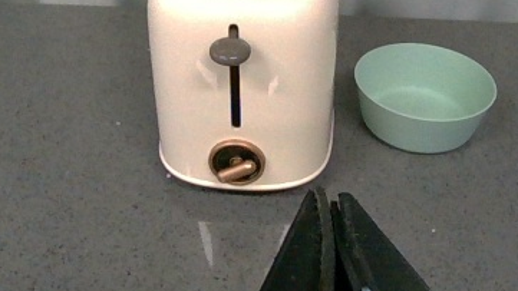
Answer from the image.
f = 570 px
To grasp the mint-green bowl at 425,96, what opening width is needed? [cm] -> I'd estimate 11 centimeters.
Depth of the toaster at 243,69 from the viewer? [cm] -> Roughly 35 centimeters.
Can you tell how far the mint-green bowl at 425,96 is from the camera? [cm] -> 53 centimeters from the camera.
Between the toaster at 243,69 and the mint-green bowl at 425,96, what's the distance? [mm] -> Approximately 241 millimeters.
